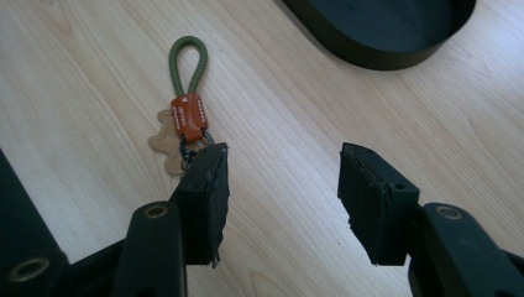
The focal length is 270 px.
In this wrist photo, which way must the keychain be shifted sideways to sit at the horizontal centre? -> Right.
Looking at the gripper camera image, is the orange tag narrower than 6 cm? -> Yes.
